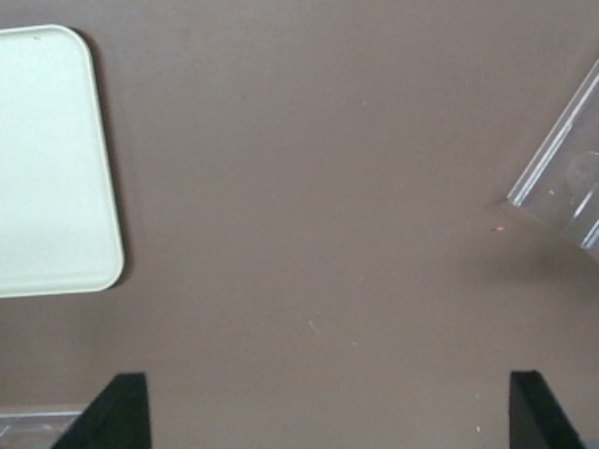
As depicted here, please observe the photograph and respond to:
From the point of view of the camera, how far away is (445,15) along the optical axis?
0.55 m

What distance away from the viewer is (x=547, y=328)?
608mm

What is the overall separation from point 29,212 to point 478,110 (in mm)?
448

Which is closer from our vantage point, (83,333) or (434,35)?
(434,35)

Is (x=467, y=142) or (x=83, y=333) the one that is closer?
(x=467, y=142)

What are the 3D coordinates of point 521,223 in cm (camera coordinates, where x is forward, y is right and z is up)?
(58.5, 21.1, 0.0)

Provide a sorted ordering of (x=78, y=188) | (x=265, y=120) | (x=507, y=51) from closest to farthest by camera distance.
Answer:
(x=507, y=51), (x=265, y=120), (x=78, y=188)

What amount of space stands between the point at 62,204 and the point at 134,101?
0.420ft

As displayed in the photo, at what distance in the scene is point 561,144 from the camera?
0.55m

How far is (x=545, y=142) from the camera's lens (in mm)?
559

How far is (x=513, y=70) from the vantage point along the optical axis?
0.55 metres

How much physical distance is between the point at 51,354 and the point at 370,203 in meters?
0.37

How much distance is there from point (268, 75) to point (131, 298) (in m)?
0.27

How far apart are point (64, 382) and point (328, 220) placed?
1.099ft

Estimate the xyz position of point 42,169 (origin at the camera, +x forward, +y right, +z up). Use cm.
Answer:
(64.8, -24.8, 5.5)

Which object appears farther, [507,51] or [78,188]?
[78,188]

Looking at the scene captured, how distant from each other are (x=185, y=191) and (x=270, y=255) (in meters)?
0.10

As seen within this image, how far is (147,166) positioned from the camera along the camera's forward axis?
0.63 meters

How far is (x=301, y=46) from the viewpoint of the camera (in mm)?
575

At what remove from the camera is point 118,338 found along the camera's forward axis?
68.8 cm

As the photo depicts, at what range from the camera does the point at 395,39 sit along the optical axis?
0.56 m

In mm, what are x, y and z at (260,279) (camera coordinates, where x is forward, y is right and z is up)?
(645, -38, -54)

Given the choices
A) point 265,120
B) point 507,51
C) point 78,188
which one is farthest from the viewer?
point 78,188
